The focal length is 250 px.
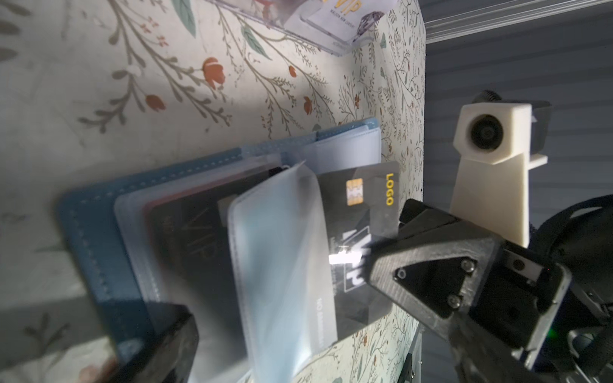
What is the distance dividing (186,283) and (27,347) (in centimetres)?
3.9

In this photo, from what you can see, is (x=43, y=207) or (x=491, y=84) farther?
(x=491, y=84)

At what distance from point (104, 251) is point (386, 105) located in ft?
1.115

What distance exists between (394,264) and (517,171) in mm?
93

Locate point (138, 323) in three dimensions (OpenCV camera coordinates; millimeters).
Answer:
(-55, 41, 90)

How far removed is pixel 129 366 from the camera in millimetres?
74

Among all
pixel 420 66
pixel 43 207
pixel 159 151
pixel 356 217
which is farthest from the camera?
pixel 420 66

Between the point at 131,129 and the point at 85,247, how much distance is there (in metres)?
0.037

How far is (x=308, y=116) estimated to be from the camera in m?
0.178

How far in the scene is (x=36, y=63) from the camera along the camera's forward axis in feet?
0.228

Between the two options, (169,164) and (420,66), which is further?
(420,66)

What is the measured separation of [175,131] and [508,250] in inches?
7.45

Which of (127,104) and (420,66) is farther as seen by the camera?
(420,66)

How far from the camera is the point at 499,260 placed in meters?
0.151

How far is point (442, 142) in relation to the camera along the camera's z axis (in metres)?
0.679

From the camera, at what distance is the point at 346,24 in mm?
172

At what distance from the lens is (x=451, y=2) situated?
0.591 meters

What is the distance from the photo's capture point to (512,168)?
0.146 metres

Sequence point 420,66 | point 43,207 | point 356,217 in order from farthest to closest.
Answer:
1. point 420,66
2. point 356,217
3. point 43,207

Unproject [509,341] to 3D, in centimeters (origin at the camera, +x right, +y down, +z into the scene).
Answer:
(11.5, 7.9, 14.0)

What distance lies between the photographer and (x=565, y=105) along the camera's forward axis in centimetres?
54.1

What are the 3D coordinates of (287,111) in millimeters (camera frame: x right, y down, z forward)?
(-11, -47, 159)

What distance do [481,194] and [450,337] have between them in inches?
4.32
